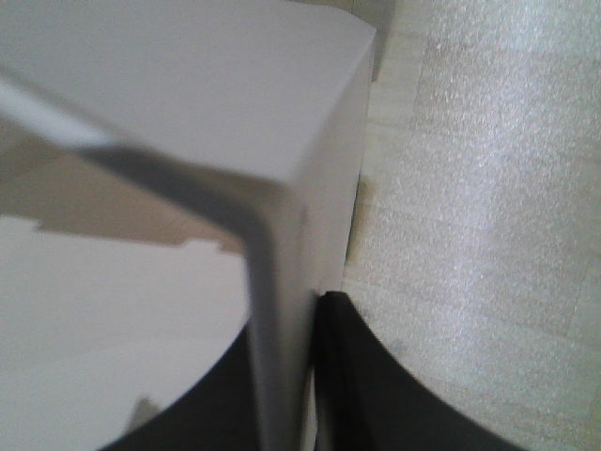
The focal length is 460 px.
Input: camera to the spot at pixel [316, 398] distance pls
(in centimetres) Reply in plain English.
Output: Roughly 9.3 cm from the viewpoint.
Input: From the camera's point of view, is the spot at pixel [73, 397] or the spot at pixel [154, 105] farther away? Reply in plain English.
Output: That would be the spot at pixel [73, 397].
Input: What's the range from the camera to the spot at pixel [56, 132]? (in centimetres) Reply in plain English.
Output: The depth is 10.0 cm.
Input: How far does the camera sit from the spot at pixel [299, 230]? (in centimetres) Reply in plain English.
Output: Estimated at 7.5 cm.
